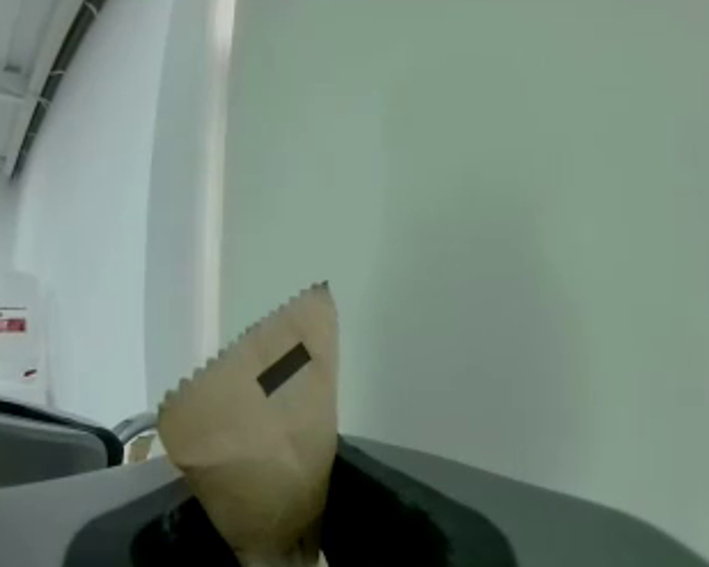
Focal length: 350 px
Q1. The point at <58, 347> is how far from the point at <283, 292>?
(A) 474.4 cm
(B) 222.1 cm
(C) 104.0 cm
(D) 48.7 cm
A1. (C)

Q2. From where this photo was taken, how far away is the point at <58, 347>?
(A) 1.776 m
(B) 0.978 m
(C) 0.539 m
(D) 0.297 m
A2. (B)

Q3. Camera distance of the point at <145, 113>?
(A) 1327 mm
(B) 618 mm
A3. (B)

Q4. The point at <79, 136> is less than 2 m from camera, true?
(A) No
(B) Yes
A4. (B)

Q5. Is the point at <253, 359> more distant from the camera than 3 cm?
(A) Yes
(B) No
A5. (A)

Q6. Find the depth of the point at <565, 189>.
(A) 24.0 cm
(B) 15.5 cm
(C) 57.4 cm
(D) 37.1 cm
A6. (D)

